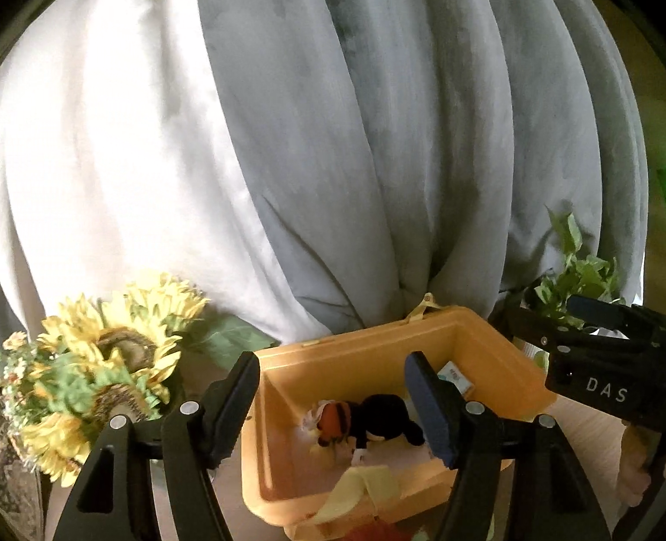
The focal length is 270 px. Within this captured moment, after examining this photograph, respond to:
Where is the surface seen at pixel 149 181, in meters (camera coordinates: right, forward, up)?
(-0.185, 0.212, 0.093)

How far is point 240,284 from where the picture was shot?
0.949 ft

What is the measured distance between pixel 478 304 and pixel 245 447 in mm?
344

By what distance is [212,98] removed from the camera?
0.26 meters

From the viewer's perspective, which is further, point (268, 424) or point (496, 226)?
point (496, 226)

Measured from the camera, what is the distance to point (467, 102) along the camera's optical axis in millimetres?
230

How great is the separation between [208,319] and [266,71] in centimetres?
28.2

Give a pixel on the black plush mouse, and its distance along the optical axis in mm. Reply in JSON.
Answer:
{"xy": [379, 419], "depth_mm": 259}

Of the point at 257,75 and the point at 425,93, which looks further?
the point at 425,93

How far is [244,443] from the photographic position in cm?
17.3

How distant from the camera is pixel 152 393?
0.13 m

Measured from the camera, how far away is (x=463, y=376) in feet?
0.95

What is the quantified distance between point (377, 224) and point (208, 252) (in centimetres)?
18.2

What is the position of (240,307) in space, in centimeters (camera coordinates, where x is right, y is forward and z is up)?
(-11.0, 30.2, -4.3)

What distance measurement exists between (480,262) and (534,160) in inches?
7.31

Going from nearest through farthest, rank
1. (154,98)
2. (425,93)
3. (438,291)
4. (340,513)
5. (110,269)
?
(340,513) < (154,98) < (110,269) < (425,93) < (438,291)

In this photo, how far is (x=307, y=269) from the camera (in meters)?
0.37

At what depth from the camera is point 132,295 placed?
191 mm
